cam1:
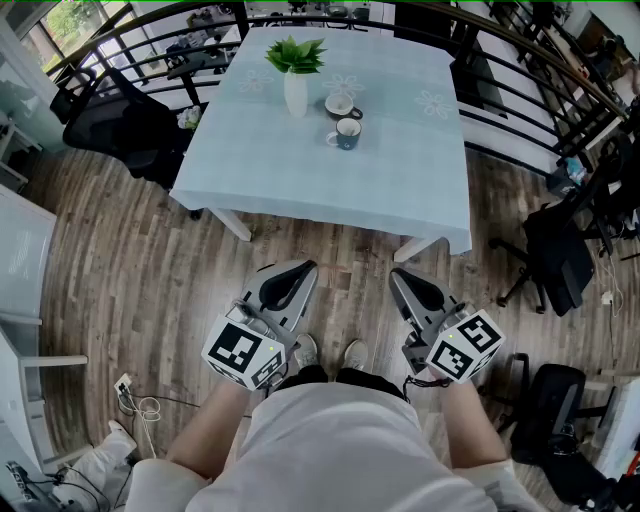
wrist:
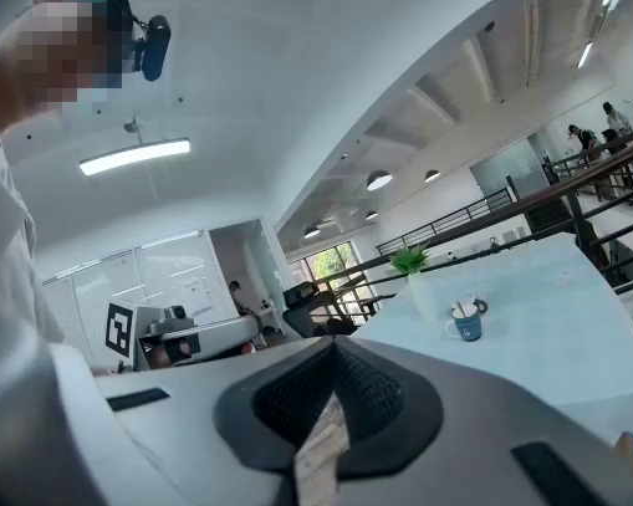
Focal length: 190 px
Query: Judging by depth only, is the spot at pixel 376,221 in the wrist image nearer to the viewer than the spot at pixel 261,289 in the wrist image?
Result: no
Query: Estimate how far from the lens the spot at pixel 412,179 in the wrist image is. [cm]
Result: 512 cm
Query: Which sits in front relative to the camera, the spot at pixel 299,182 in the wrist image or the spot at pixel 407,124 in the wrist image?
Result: the spot at pixel 299,182 in the wrist image
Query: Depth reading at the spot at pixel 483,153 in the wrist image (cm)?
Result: 339 cm
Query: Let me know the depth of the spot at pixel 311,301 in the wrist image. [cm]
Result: 172 cm
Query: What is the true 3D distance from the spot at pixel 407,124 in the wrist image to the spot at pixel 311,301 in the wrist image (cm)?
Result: 447 cm
